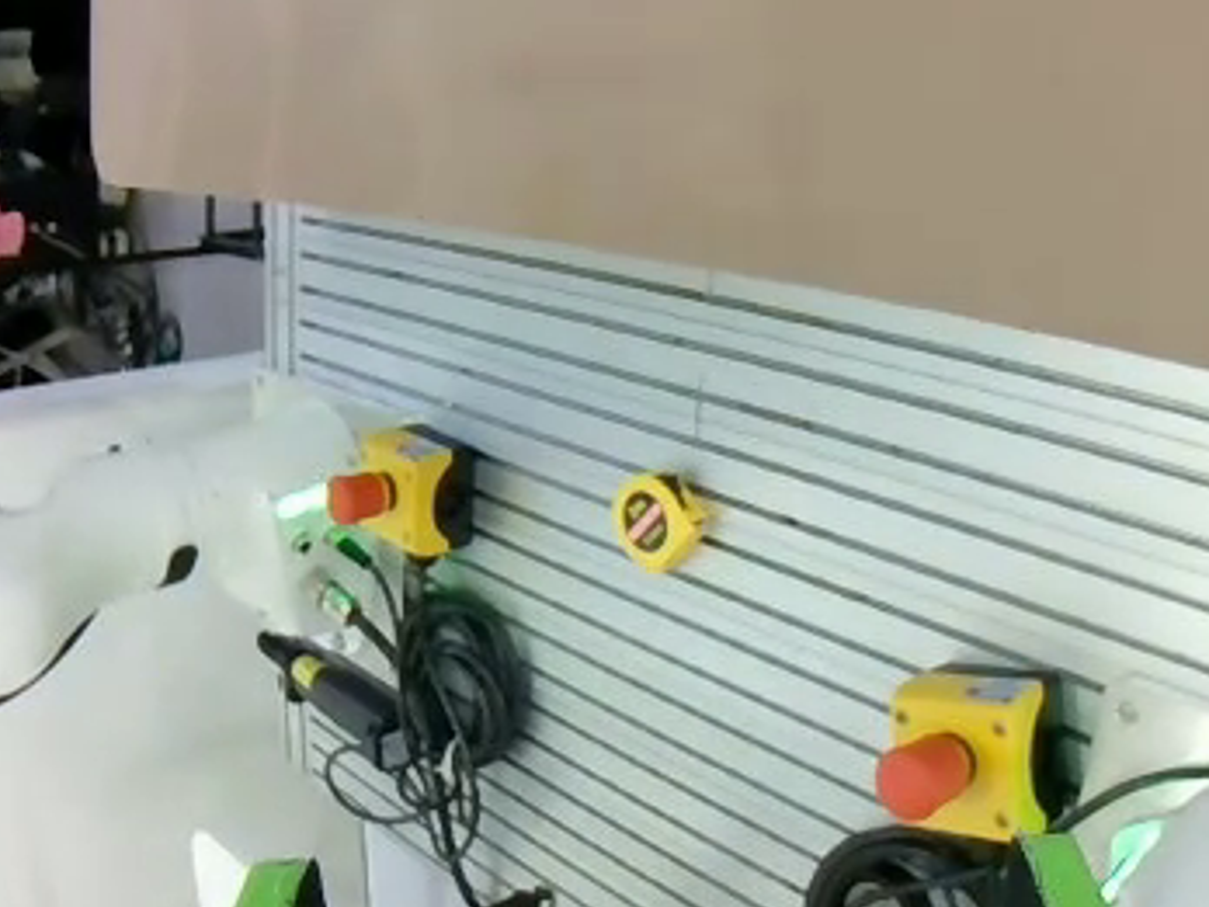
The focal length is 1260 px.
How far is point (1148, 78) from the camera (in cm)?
40.4
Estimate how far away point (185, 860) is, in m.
2.238
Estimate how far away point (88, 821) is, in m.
2.056
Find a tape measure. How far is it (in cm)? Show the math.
Location: (658, 509)
Opposite edges: (624, 487), (690, 553)
Size in pixels = √((690 - 624)² + (553 - 487)²) = 93 px
Real size ≈ 6.2 cm
Depth = focal length · real size / size in pixels = 1260 · 6.2 / 93 = 84.0 cm
